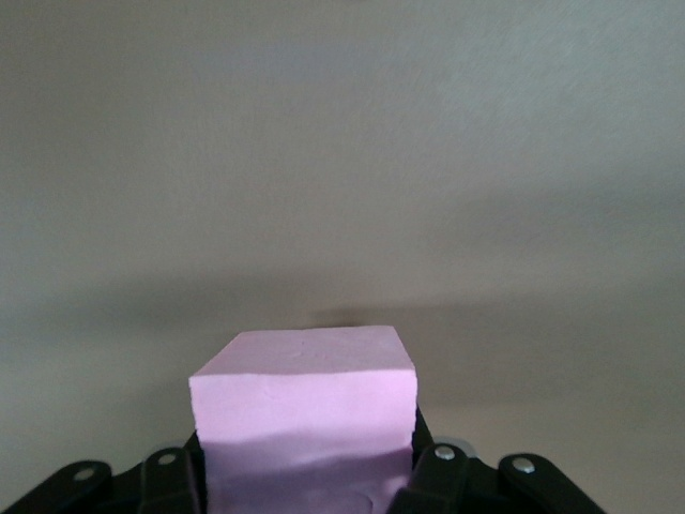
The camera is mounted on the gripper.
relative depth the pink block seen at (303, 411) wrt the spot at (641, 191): -8.4 centimetres
